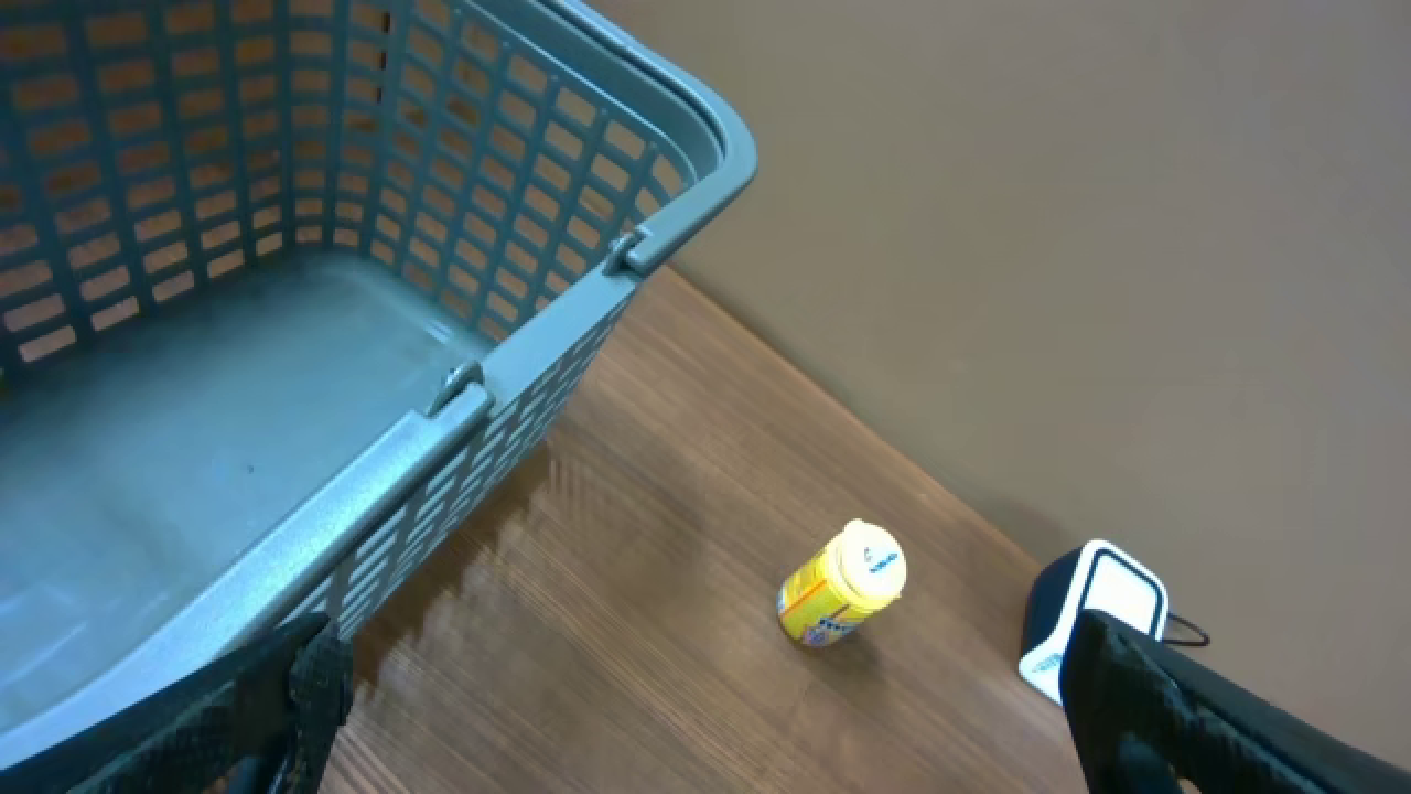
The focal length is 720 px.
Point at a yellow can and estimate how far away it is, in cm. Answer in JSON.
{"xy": [849, 581], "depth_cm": 47.1}
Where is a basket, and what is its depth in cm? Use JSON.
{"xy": [349, 197], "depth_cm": 50.5}
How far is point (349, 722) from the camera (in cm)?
37.9
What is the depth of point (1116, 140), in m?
0.524
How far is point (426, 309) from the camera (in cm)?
54.2
